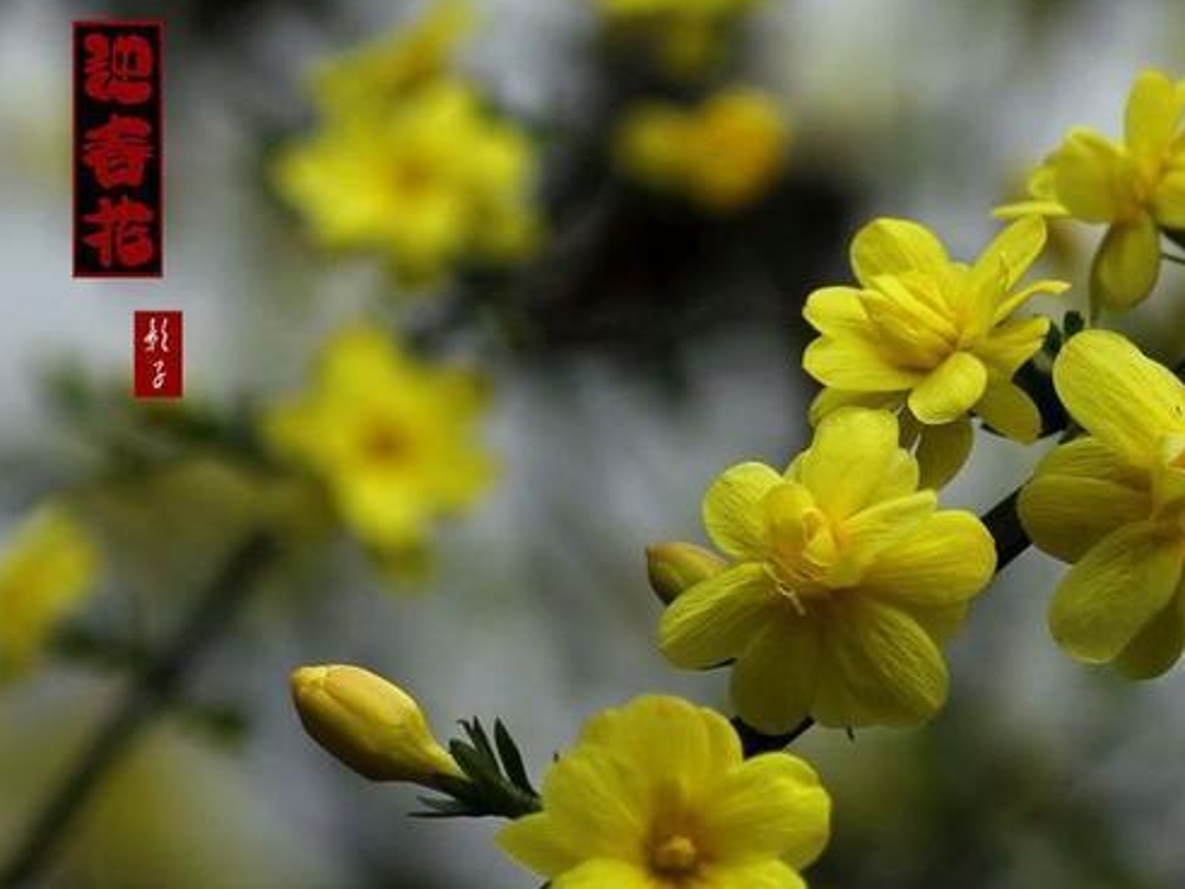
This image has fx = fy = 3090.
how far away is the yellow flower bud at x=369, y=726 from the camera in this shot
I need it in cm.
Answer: 32.1 cm
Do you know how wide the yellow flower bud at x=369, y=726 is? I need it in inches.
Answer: 0.4 in
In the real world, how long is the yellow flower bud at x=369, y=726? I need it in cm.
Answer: 2.0 cm
